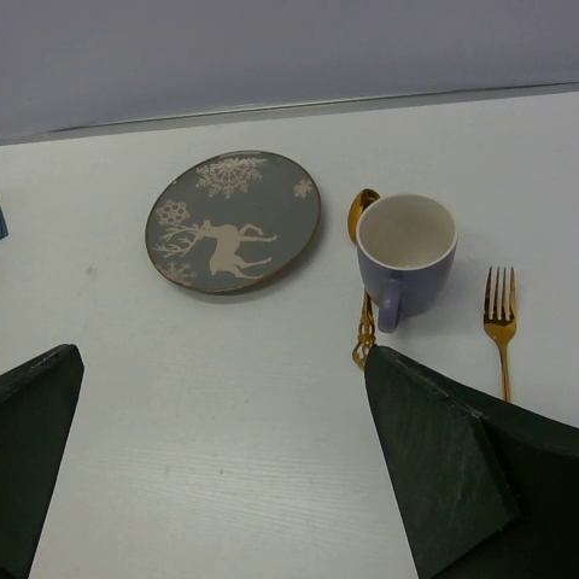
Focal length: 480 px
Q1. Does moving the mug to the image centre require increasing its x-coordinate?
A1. no

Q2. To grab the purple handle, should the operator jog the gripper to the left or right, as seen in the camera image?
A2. right

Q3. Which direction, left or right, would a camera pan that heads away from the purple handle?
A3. left

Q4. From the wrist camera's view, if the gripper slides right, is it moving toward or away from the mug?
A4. toward

